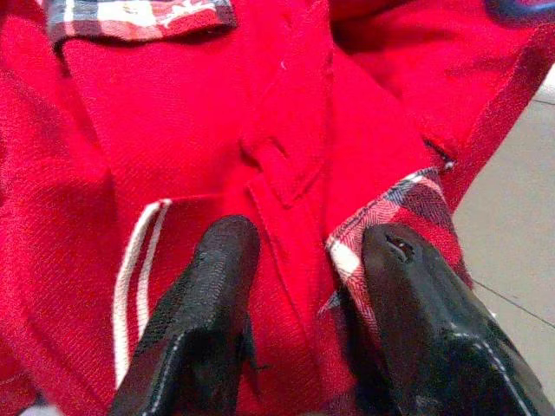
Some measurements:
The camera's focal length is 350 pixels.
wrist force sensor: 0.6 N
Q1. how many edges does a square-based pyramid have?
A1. A square-based pyramid has 8 edges.

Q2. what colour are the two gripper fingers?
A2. The gripper fingers are black.

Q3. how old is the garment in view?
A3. Can't tell its age from a photo.

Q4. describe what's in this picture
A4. Two black gripper fingers are up against a crumpled red garment with plaid trim and a pair of white stripes, with a pale surface visible at the right.

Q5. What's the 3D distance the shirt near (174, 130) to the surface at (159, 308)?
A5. It comes to 6 cm.

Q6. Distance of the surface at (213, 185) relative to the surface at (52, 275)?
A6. roughly 5 cm

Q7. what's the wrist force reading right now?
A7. The wrist force sensor reads 0.6 N.

